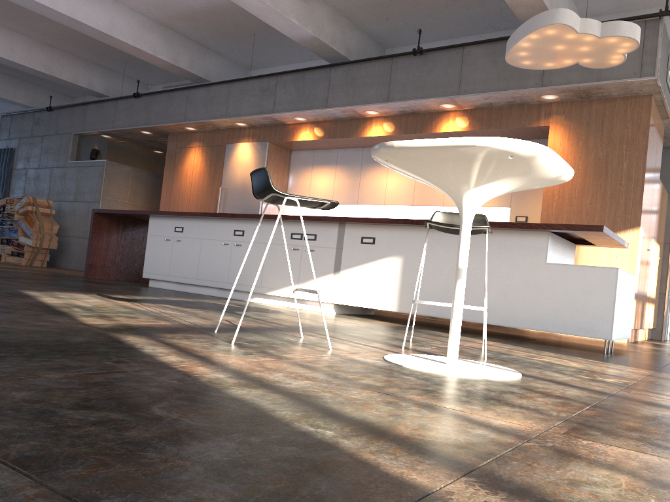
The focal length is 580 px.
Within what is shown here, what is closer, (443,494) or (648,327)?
(443,494)

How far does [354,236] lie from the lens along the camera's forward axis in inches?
225

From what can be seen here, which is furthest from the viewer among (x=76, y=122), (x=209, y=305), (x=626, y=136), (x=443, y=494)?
(x=76, y=122)

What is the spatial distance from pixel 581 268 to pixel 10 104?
14.7 meters

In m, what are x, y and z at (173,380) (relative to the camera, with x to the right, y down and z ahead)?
(-0.53, 0.33, 1.65)

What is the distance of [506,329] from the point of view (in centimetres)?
651

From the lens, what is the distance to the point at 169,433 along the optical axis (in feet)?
3.70

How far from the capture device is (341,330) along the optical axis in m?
3.94

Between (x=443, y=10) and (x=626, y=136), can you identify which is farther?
(x=443, y=10)

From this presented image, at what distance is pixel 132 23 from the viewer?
28.0ft

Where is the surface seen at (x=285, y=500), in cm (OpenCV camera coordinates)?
(-11, 35, 85)

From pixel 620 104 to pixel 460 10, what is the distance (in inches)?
94.7

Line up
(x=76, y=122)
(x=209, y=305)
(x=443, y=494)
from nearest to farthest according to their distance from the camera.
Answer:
(x=443, y=494) → (x=209, y=305) → (x=76, y=122)

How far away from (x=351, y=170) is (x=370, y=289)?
3.93 meters

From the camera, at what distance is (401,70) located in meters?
7.50

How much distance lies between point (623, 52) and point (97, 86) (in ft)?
31.7

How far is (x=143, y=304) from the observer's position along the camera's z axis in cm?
436

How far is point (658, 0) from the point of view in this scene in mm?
6723

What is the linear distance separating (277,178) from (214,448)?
872cm

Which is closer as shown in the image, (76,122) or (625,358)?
(625,358)

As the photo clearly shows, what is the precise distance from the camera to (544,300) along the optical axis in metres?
4.64

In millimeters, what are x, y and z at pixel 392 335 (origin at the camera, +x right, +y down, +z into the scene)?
(224, 493, 3967)

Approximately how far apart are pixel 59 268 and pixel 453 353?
10170 mm
